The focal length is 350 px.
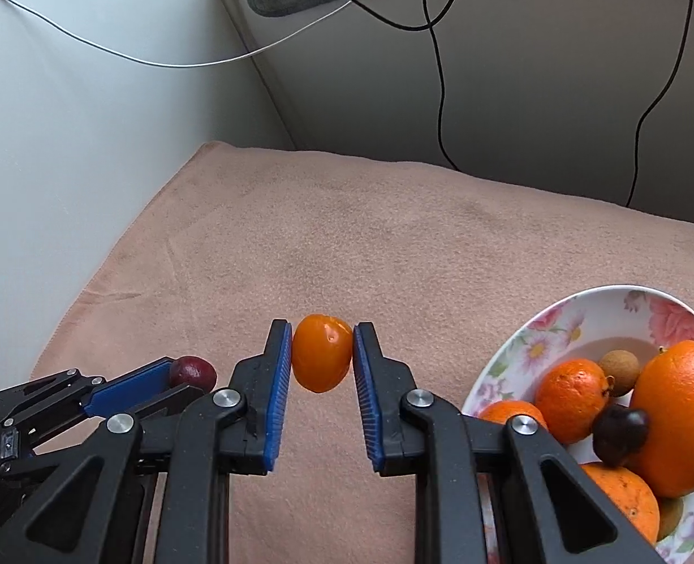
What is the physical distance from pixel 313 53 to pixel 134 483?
1.469 ft

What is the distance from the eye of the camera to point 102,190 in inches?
11.61

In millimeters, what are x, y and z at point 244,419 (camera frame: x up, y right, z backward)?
(-34, -24, -77)

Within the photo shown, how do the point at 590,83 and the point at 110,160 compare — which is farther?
the point at 110,160

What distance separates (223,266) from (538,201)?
255 millimetres

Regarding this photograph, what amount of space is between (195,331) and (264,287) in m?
0.065

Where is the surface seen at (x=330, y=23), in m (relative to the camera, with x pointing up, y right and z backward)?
(0.289, -0.013, -0.314)

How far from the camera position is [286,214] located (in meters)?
0.288

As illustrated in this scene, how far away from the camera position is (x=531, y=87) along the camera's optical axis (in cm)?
27.1

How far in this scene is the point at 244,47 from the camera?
0.391 meters

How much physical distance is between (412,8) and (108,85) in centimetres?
32.5

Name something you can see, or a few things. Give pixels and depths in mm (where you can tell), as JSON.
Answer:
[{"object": "small orange fruit", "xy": [322, 359], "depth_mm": 123}, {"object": "floral bowl", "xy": [593, 305], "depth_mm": 149}, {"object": "small tan fruit", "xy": [621, 365]}, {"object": "peach cloth", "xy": [373, 237], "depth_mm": 247}, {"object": "dark round fruit", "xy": [620, 433]}, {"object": "dark red fruit", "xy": [193, 373], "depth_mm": 155}]

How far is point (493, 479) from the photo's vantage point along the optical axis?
0.228ft

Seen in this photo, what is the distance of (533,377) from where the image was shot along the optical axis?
15.3cm

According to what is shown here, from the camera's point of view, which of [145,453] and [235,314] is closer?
[145,453]

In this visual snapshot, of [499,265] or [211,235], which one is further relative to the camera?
[211,235]

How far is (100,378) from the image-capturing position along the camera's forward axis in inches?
5.89

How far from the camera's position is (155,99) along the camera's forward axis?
12.31 inches
